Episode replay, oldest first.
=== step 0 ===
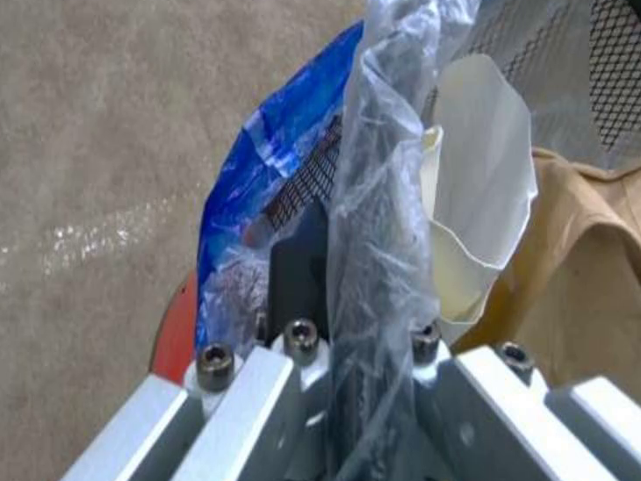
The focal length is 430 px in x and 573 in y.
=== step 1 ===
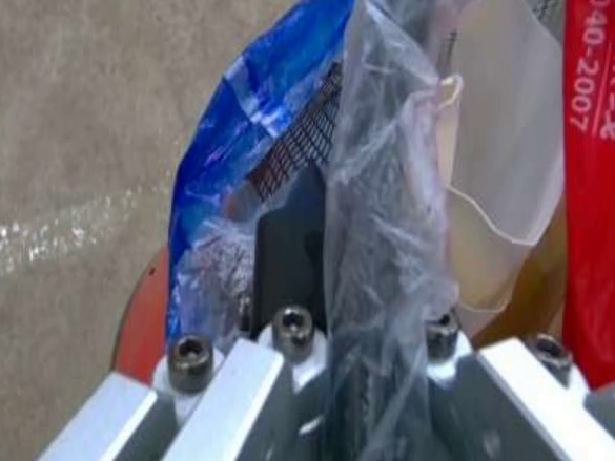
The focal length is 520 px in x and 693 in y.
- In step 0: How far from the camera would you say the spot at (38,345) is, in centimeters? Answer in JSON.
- {"result_cm": 41.8}
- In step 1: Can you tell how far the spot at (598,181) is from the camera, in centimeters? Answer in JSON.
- {"result_cm": 11.0}
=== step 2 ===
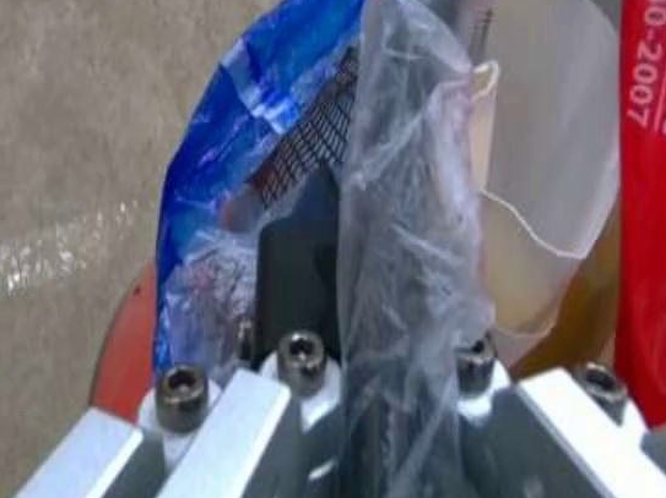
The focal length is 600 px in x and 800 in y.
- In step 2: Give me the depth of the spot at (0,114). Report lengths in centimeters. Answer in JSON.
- {"result_cm": 53.1}
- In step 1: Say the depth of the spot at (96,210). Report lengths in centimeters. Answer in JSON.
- {"result_cm": 52.5}
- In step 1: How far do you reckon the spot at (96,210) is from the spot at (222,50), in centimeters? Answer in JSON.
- {"result_cm": 25.1}
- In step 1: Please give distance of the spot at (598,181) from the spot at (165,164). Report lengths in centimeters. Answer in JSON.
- {"result_cm": 52.1}
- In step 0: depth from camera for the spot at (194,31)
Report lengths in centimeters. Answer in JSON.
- {"result_cm": 67.9}
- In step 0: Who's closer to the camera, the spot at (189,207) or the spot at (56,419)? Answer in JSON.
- {"result": "spot at (56,419)"}
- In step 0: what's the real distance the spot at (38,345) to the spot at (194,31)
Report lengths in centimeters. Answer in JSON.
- {"result_cm": 43.6}
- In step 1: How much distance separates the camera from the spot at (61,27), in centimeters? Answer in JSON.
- {"result_cm": 60.0}
